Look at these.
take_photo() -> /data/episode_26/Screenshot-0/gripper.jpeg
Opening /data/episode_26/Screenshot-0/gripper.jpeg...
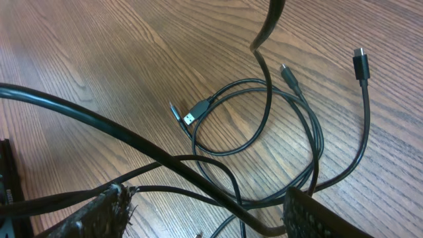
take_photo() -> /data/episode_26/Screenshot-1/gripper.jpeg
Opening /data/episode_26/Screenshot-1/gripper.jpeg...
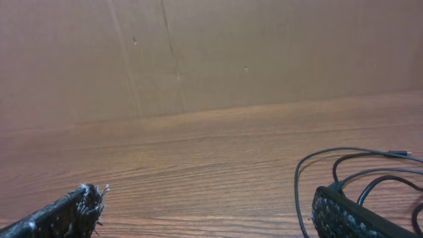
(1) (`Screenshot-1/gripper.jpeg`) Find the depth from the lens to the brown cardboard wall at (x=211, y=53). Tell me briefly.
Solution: Maybe 58.3 centimetres.
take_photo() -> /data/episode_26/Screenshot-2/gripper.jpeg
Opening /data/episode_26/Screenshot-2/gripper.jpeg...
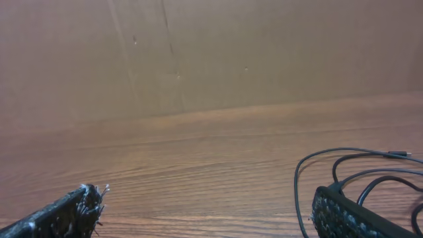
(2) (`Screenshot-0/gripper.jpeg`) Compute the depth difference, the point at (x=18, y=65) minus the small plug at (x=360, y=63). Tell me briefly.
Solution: 28.3 centimetres.
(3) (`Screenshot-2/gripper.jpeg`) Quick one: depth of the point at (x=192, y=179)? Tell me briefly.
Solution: 38.0 centimetres from the camera.
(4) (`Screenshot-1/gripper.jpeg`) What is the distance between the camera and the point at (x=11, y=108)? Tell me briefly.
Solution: 72.9 centimetres from the camera.
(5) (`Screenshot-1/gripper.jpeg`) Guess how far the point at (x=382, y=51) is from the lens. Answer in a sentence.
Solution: The point at (x=382, y=51) sits about 53.4 centimetres away.
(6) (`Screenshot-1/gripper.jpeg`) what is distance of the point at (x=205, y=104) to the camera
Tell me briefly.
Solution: Close to 64.7 centimetres.
